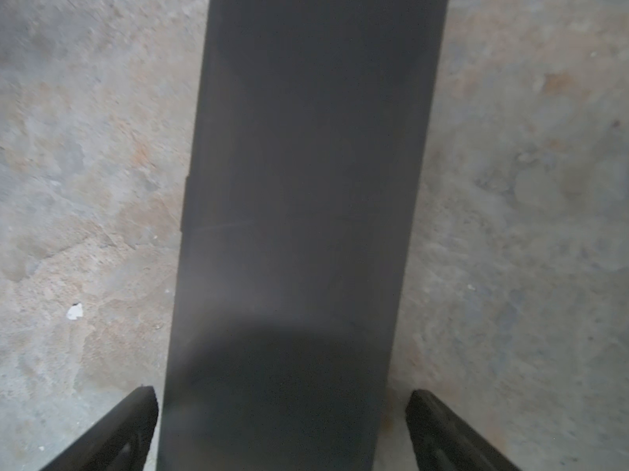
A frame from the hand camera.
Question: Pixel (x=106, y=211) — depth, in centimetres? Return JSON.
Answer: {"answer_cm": 11.1}

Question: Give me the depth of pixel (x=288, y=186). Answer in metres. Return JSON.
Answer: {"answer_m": 0.102}

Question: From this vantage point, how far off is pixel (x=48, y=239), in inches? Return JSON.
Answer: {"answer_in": 4.4}

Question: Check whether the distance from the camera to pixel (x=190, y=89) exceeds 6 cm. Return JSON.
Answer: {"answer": true}

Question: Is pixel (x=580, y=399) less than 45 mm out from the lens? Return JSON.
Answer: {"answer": false}

